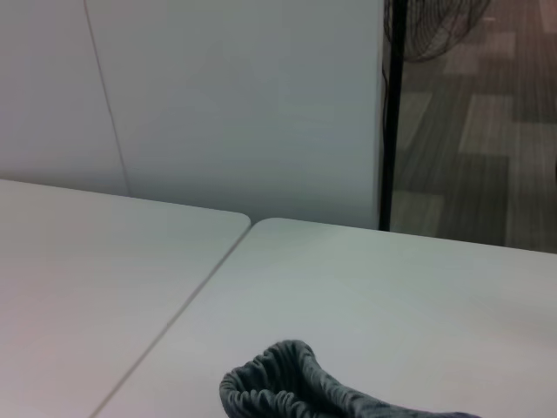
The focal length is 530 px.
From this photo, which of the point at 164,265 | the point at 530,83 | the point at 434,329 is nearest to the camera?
the point at 434,329

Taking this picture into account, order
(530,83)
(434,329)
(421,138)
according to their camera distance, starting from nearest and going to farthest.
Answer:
(434,329) < (421,138) < (530,83)

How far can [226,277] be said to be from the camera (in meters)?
0.615

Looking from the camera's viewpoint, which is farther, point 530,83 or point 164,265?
point 530,83

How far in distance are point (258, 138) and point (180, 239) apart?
0.172 meters

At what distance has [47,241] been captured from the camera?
72.0 cm

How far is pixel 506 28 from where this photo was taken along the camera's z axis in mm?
3810

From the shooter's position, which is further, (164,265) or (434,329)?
(164,265)

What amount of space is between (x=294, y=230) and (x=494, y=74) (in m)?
2.843

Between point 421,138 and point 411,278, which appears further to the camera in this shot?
point 421,138

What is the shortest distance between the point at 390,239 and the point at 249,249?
175mm

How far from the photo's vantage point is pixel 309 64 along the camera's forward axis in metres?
0.648

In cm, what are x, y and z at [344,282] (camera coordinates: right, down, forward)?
(8.0, 7.9, 58.8)

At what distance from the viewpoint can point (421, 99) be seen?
2.890m

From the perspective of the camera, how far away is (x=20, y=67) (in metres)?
0.795

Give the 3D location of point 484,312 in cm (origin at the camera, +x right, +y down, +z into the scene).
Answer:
(20.9, 9.9, 52.8)

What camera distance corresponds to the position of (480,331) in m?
0.505

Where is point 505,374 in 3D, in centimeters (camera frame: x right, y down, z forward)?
(19.9, 13.9, 45.7)

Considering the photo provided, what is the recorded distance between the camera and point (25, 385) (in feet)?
1.616

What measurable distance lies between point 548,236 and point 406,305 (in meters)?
1.375

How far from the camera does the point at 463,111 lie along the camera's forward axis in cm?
267.2

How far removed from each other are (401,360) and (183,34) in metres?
0.475

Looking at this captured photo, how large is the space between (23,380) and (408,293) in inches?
15.26
